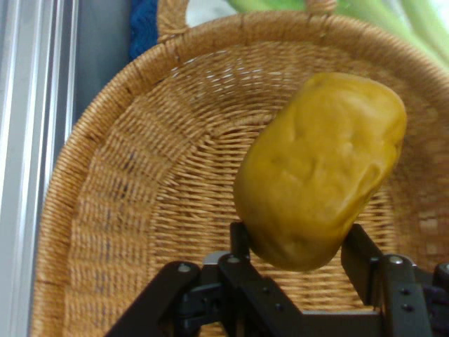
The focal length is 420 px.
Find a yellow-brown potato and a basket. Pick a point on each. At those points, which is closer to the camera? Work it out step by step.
Yellow-brown potato: at (313, 168), depth ≈ 14.8 cm
Basket: at (139, 196), depth ≈ 32.5 cm
Comparison: 14.8 < 32.5
Answer: yellow-brown potato
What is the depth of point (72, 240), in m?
0.284
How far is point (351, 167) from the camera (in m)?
0.144
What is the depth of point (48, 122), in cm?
50.9
